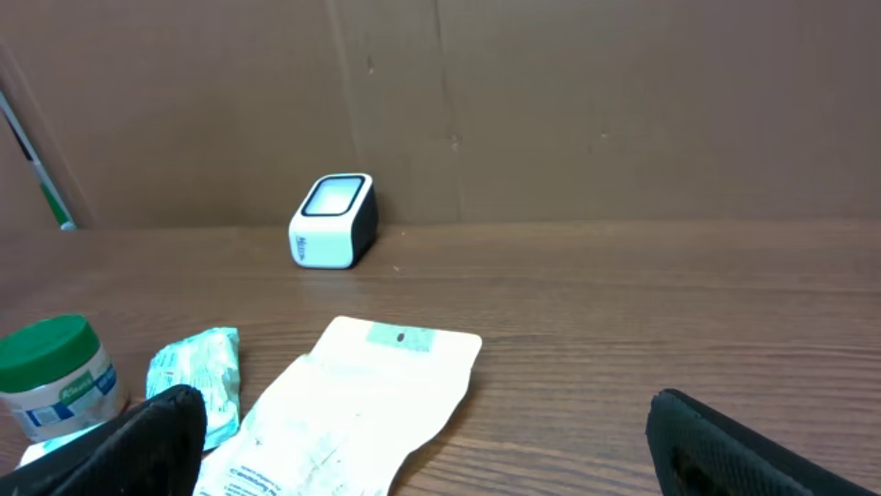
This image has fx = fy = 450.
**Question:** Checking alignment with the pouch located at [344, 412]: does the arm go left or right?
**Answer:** Confirmed: left.

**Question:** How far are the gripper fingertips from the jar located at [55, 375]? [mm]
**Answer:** Close to 366 mm.

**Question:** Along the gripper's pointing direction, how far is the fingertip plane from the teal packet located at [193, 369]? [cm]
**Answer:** Around 21.9 cm to go.

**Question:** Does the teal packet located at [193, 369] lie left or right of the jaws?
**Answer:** I'm going with left.

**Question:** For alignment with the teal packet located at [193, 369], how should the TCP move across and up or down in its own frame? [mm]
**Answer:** Move 203 mm to the left and 175 mm down.

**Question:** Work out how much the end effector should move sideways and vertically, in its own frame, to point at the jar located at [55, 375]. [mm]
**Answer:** The alignment correction needed for the jar located at [55, 375] in the end effector's frame is 281 mm to the left and 150 mm down.

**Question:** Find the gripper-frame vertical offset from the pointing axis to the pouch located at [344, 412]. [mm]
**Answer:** The gripper's vertical error to the pouch located at [344, 412], expressed in its own frame, is 168 mm down.

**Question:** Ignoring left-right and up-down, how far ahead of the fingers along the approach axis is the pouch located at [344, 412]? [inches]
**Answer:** About 6.6 in along the axis.

